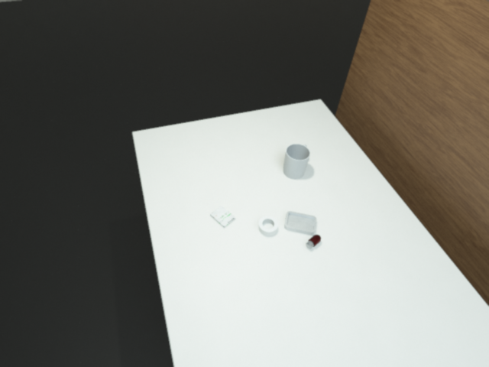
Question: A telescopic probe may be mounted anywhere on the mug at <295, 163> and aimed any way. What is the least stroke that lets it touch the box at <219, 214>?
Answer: 22cm.

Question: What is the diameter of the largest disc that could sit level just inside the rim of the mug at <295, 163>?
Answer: 7cm.

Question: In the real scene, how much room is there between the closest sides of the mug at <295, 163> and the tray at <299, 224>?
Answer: 13cm.

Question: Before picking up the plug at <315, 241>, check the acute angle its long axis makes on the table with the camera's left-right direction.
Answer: 41°.

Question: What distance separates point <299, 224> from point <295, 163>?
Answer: 18cm.

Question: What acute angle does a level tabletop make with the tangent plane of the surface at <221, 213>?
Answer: 0°.

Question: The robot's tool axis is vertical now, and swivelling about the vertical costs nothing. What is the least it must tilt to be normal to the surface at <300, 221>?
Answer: 0°.

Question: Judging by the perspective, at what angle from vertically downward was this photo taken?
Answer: 41°.

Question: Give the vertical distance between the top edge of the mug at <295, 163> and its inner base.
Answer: 8cm.

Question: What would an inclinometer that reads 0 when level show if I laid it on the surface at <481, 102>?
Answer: 90°.

